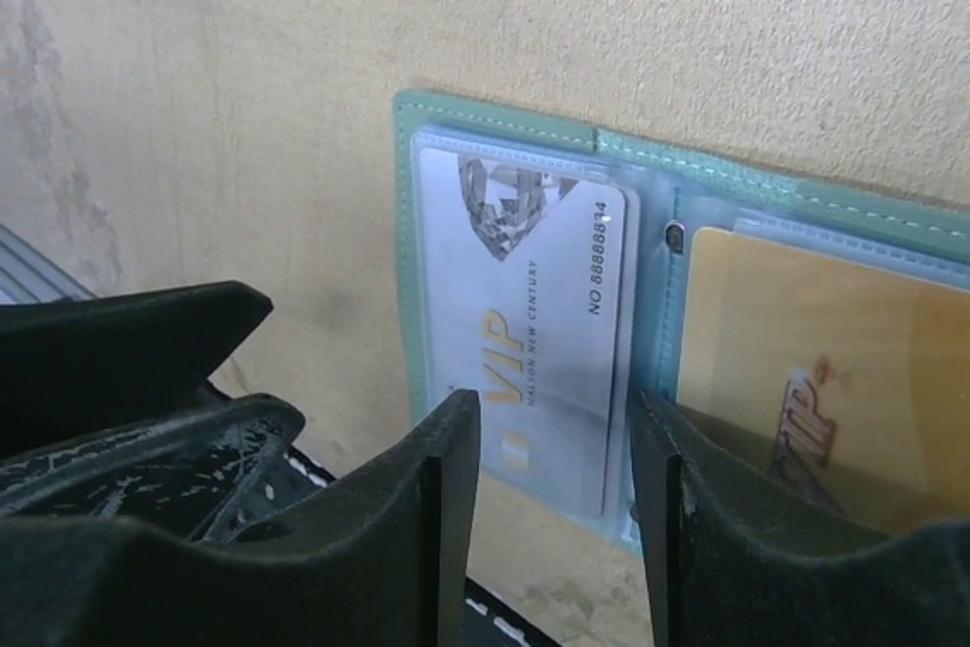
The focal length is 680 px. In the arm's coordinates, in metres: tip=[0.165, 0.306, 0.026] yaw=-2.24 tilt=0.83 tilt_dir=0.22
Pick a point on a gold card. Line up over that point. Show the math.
Gold card: pixel (871, 386)
Going straight down, the gripper lands at: (581, 388)
Error right in the picture ≈ 0.061 m
Error up in the picture ≈ 0.021 m
Picture right, in the arm's axes = (cos(yaw), sin(yaw)) = (cos(-2.24), sin(-2.24)) = (-0.620, -0.784)
Picture up, in the arm's axes = (-sin(yaw), cos(yaw)) = (0.784, -0.620)
Move = error right × picture right + error up × picture up = 0.061 × (-0.620, -0.784) + 0.021 × (0.784, -0.620) = (-0.021, -0.061) m
Target = tip + move = (0.165, 0.306) + (-0.021, -0.061) = (0.144, 0.245) m
Distance to move = √((-0.021)² + (-0.061)²) = 0.065 m
Lined up before moving (within 0.02 m)? 0.065 ≥ 0.02, so no
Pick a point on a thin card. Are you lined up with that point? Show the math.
Thin card: pixel (524, 235)
Going straight down, the gripper lands at: (581, 388)
Error right in the picture ≈ -0.014 m
Error up in the picture ≈ 0.034 m
Picture right, in the arm's axes = (cos(yaw), sin(yaw)) = (cos(-2.24), sin(-2.24)) = (-0.620, -0.784)
Picture up, in the arm's axes = (-sin(yaw), cos(yaw)) = (0.784, -0.620)
Move = error right × picture right + error up × picture up = -0.014 × (-0.620, -0.784) + 0.034 × (0.784, -0.620) = (0.035, -0.010) m
Target = tip + move = (0.165, 0.306) + (0.035, -0.010) = (0.200, 0.296) m
Distance to move = √(0.035² + (-0.010)²) = 0.036 m
Lined up (within 0.02 m)? 0.036 ≥ 0.02, so no
